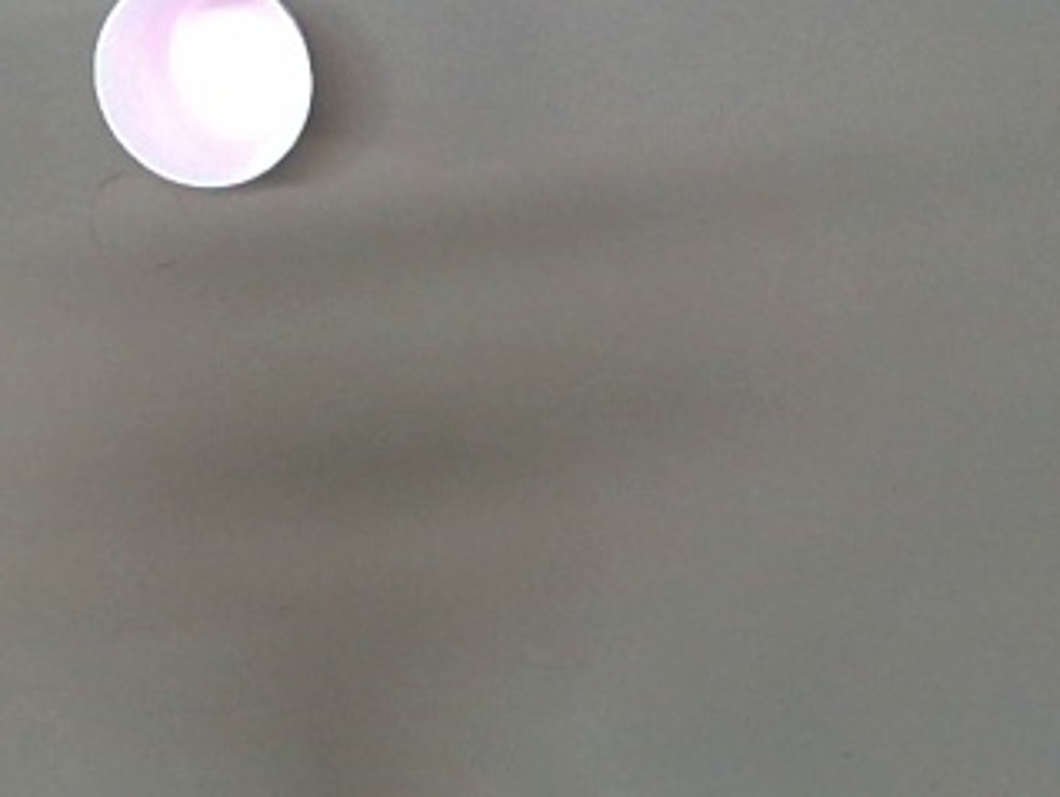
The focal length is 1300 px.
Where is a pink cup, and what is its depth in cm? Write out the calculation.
Pixel: (201, 55)
Edges: (95, 76), (311, 76)
Apparent size = 311 - 95 = 216 px
Physical size ≈ 8.4 cm
Distance = focal length * physical size / apparent size = 1300 * 8.4 / 216 = 50.6 cm
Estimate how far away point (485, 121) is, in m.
0.531
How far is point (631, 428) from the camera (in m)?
0.576
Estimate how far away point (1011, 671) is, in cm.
61.5
